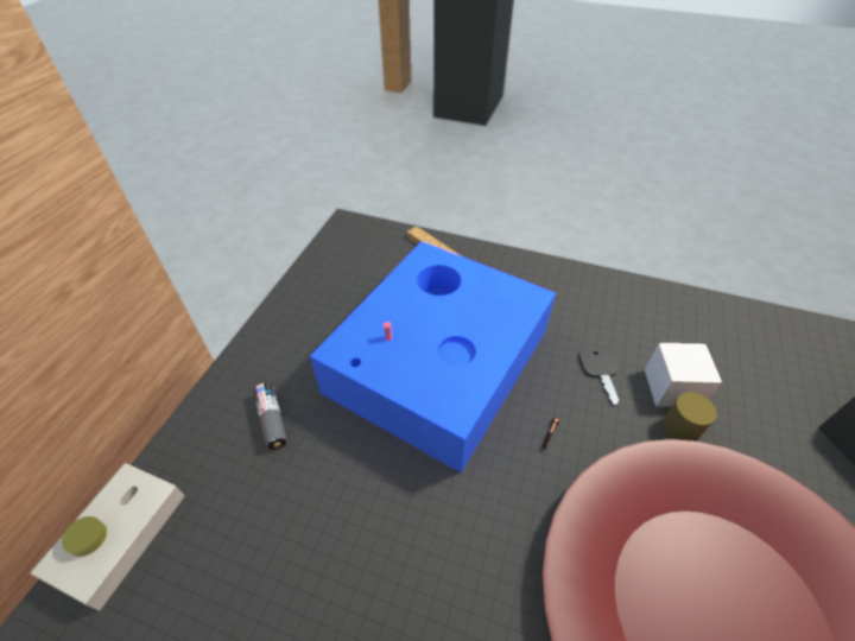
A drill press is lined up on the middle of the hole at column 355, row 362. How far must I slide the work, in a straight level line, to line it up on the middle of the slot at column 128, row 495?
16.0 centimetres.

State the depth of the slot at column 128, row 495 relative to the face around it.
0.7 centimetres.

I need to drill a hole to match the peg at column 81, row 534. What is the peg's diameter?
2.1 centimetres.

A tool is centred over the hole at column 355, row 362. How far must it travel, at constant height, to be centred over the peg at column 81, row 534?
18.5 centimetres.

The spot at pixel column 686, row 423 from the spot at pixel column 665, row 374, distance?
3.8 centimetres.

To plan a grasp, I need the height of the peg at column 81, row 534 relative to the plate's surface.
0.7 centimetres.

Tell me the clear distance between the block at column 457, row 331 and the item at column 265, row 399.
3.2 centimetres.

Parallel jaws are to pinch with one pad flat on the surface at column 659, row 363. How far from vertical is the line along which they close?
89°.

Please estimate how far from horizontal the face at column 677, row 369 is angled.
0°.

